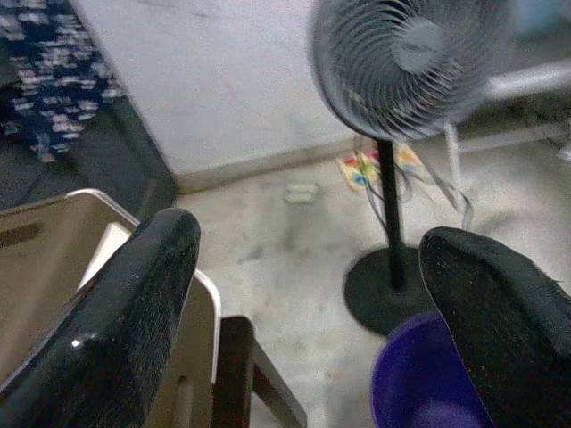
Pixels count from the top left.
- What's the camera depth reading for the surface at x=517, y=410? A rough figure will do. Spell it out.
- seven centimetres
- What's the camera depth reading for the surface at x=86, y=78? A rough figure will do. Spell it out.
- ninety-four centimetres
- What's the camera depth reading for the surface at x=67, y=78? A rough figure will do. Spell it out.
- ninety-one centimetres
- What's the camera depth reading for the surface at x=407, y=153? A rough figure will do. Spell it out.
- one hundred thirty-one centimetres
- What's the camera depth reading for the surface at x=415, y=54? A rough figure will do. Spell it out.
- forty-five centimetres
